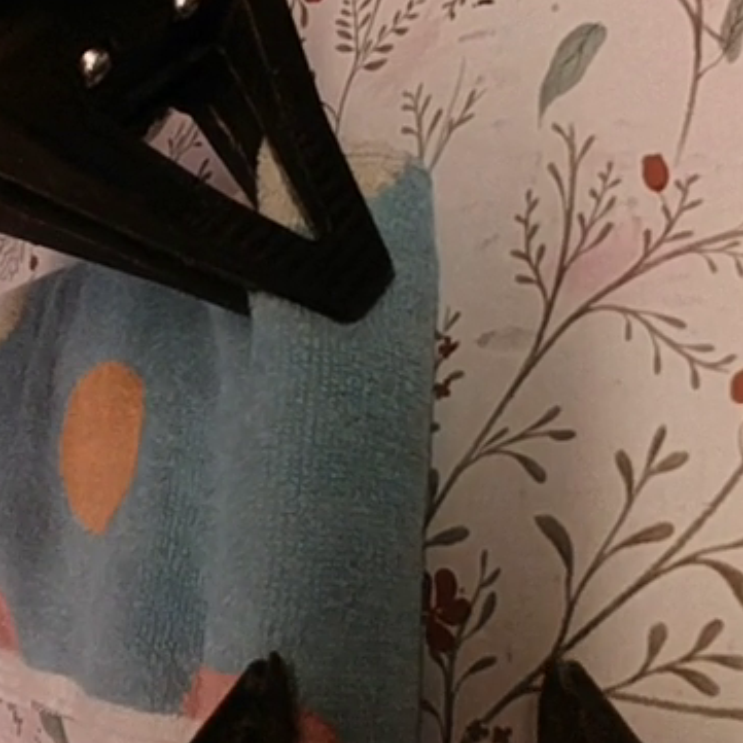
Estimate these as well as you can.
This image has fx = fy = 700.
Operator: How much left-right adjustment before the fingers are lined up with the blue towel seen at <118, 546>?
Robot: 7.1 centimeters left, more or less.
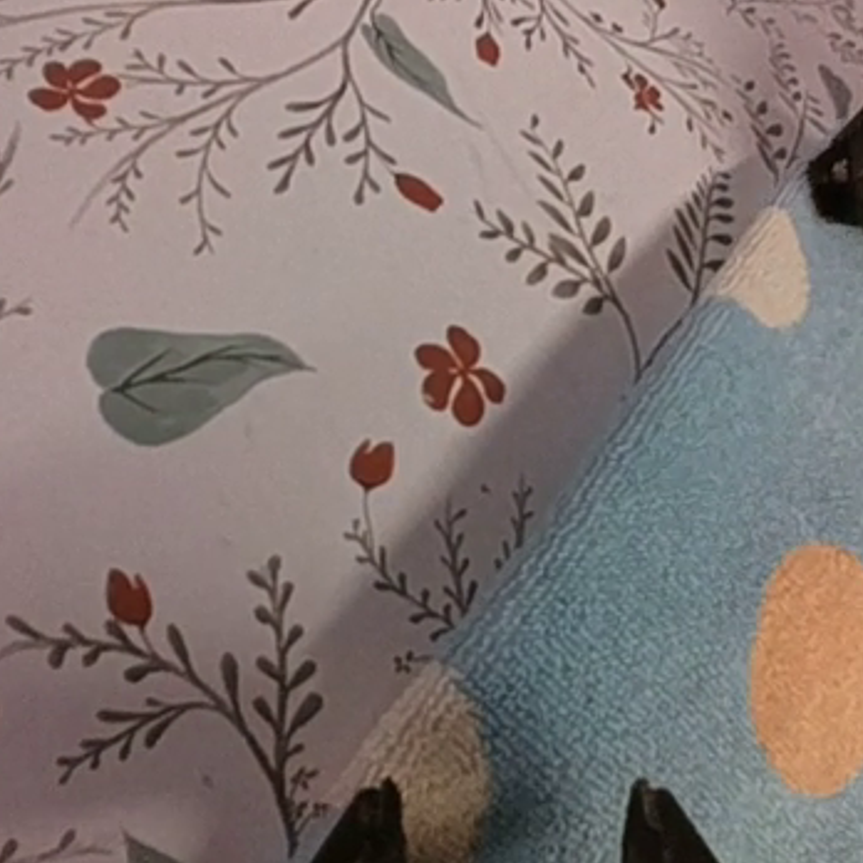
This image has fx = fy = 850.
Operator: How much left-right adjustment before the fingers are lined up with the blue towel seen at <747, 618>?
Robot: 3.8 centimeters right, more or less.
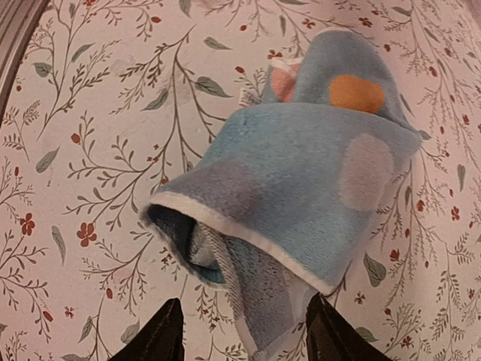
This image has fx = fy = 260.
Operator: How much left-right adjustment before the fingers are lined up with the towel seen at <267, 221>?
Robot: 1.1 centimeters right, more or less.
